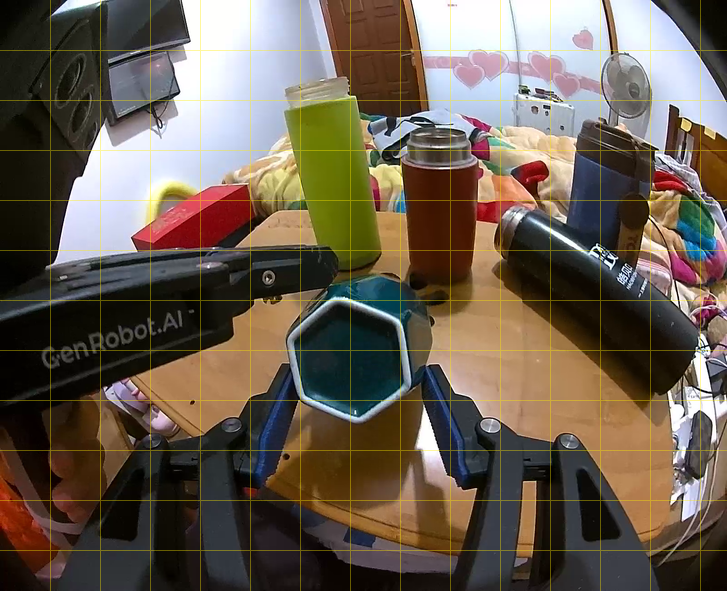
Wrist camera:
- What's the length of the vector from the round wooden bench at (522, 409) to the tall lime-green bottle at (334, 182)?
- approximately 21.9cm
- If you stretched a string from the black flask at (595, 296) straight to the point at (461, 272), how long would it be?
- approximately 12.1cm
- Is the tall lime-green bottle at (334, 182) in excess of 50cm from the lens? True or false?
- false
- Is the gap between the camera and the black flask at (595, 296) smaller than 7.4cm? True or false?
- false
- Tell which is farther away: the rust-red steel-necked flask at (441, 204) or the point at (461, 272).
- the point at (461, 272)
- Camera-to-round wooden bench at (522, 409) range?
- approximately 15.0cm
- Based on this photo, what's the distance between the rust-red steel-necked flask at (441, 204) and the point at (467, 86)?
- approximately 205.5cm
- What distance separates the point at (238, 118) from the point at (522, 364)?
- approximately 187.9cm
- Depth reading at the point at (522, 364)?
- approximately 17.2cm
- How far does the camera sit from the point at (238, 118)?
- approximately 135.9cm
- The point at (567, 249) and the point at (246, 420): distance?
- approximately 23.1cm
